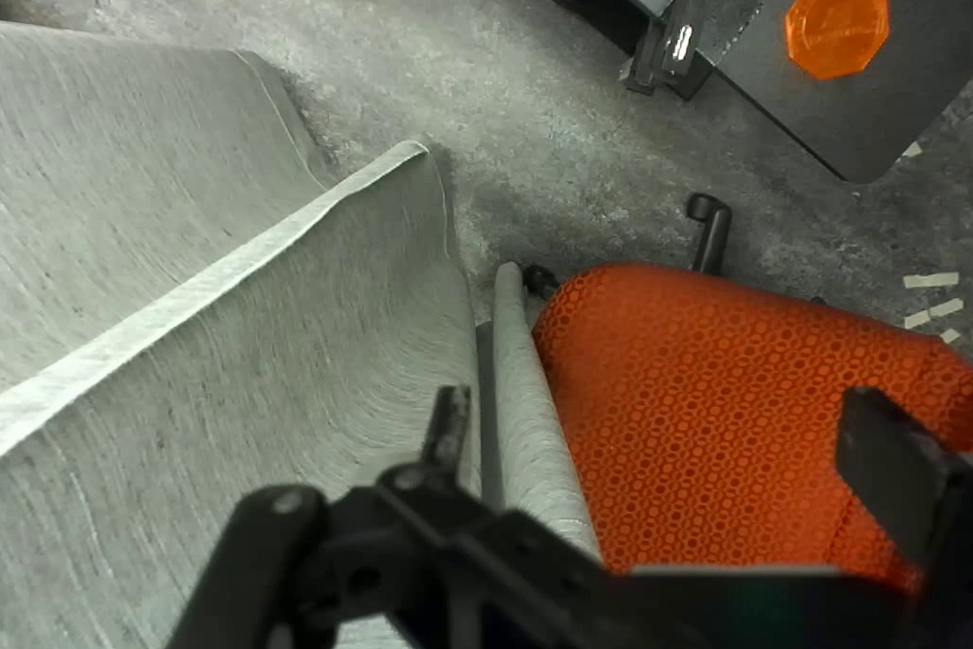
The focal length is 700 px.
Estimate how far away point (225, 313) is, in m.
0.394
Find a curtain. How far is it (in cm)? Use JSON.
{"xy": [317, 358], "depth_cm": 53.9}
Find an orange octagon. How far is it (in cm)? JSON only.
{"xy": [838, 26], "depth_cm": 46.0}
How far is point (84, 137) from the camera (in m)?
0.672
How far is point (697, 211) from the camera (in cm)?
134.0
